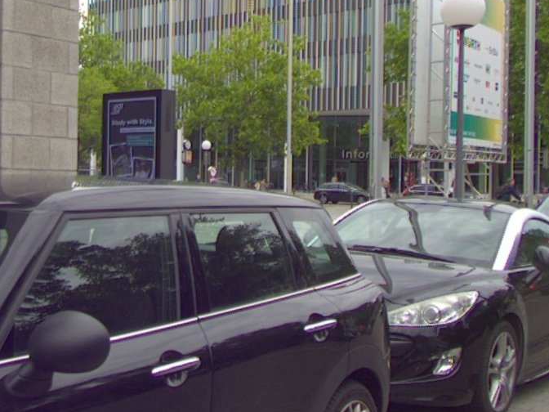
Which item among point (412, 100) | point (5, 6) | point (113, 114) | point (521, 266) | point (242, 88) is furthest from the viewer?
point (242, 88)

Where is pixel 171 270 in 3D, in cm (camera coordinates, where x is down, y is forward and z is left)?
(31, 402, 51)

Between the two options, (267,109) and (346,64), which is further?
(346,64)

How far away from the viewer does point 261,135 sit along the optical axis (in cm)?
4465

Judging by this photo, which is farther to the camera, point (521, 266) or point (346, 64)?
point (346, 64)

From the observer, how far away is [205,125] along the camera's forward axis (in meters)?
45.7

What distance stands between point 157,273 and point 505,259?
9.72ft

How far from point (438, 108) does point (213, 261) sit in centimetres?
1379

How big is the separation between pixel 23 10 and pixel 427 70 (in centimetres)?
1271

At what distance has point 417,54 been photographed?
1609 cm

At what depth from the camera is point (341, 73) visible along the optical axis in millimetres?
82884

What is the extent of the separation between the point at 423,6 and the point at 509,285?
11307 mm

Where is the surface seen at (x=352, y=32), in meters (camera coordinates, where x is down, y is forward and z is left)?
(-16.13, 81.99, -7.09)

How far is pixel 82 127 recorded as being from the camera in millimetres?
5079

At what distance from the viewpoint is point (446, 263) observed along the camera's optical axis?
5799mm

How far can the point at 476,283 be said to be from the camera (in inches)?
218

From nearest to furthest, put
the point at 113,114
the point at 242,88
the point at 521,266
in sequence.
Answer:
the point at 521,266 → the point at 113,114 → the point at 242,88

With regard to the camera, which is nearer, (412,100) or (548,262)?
(548,262)

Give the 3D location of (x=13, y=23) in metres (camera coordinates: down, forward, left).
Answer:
(-1.06, 4.65, 1.55)

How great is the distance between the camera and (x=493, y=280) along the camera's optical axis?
5.76 m

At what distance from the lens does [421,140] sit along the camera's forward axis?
1645cm

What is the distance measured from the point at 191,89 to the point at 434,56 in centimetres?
2832

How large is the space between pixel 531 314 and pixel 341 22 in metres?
78.7
